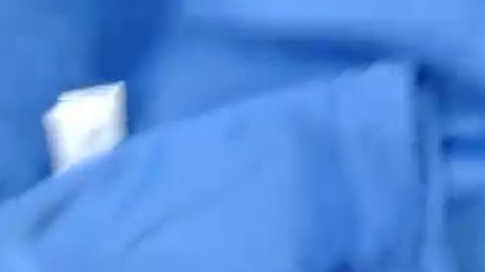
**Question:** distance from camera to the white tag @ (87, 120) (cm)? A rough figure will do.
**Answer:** 16

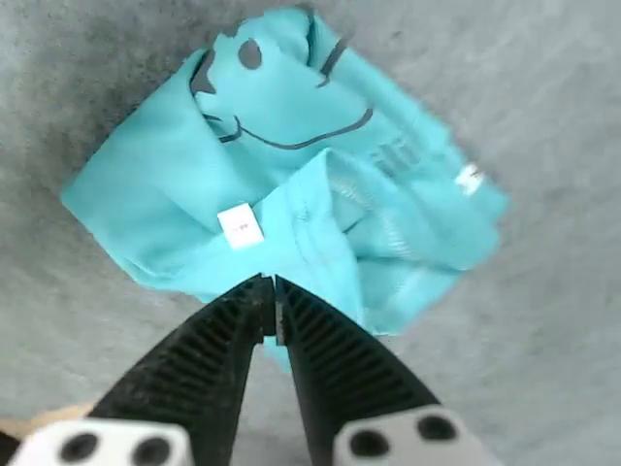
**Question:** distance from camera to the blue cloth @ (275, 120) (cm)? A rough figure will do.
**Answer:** 20

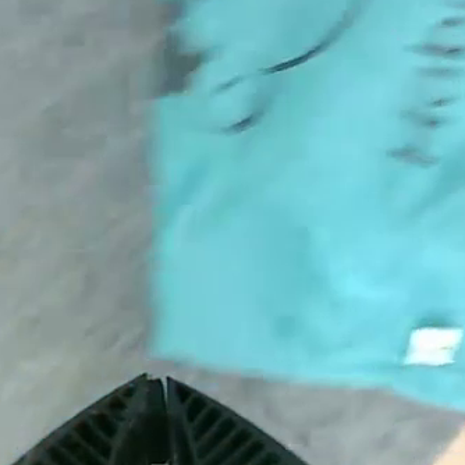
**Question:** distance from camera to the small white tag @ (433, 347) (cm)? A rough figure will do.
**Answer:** 23

